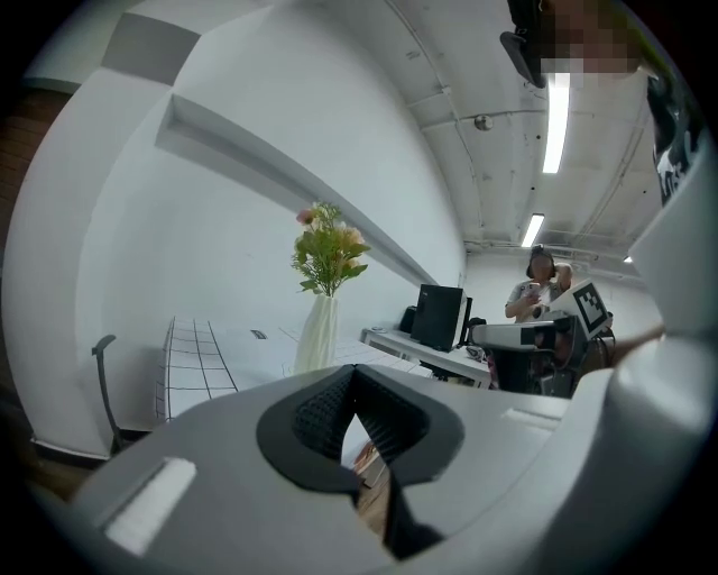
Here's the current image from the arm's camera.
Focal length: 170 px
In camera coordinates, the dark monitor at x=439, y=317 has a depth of 1.25 m.
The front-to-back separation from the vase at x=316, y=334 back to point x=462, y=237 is 3.42 m.
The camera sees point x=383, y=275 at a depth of 1.52 m.
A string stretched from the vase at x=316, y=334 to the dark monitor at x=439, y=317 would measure 1.23 m.
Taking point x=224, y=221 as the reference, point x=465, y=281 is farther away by 3.59 m.
